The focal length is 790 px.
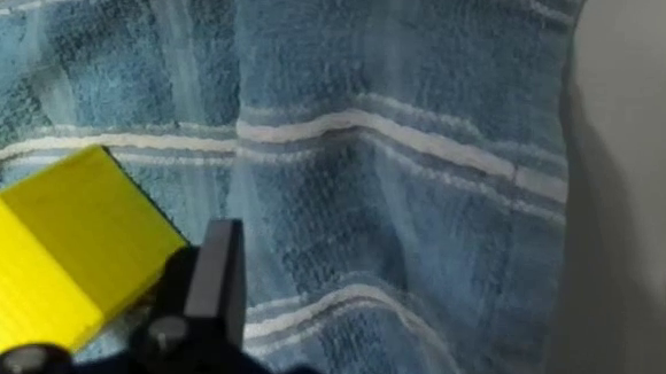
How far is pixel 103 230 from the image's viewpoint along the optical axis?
0.244 metres

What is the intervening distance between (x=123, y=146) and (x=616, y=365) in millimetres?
166

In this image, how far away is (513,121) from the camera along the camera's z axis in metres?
0.174

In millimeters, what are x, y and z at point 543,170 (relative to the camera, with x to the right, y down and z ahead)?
(45, -4, 170)

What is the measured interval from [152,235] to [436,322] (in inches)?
4.28

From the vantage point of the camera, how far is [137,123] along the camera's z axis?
254 mm

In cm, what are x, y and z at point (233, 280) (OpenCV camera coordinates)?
(-1.7, 1.6, 13.4)

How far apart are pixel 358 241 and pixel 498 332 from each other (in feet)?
0.176

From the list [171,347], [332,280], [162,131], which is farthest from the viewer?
[162,131]

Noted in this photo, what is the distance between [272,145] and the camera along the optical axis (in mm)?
191

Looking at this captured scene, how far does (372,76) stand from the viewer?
176 mm

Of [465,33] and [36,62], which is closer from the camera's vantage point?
[465,33]

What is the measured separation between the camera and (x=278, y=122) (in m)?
0.188

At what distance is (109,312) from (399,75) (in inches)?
4.54

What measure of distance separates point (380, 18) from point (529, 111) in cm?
4.0

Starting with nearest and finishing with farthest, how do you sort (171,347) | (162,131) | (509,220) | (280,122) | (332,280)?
1. (171,347)
2. (509,220)
3. (280,122)
4. (332,280)
5. (162,131)

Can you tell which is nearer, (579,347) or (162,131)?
(579,347)

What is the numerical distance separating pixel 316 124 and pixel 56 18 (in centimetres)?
11.2

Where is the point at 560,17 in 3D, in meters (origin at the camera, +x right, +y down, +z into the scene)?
(0.056, -0.042, 0.193)

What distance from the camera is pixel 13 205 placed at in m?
0.227

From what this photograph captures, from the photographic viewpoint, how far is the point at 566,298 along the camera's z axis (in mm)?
224

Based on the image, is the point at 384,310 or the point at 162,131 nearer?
the point at 384,310

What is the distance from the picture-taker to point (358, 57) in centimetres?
17.7
